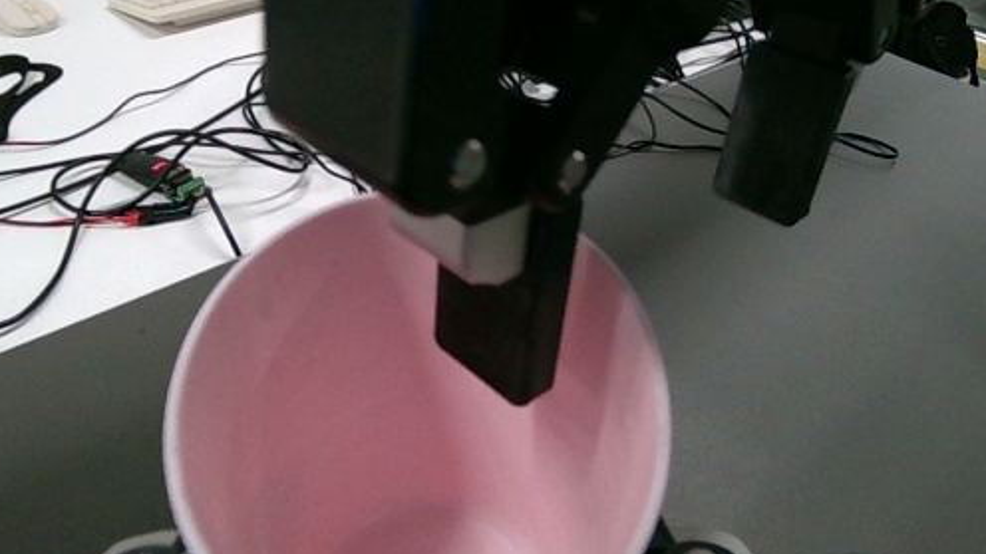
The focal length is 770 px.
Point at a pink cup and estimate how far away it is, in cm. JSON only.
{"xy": [400, 529], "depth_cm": 18.7}
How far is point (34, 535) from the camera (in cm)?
40.6
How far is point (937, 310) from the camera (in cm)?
62.4
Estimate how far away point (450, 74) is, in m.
0.096
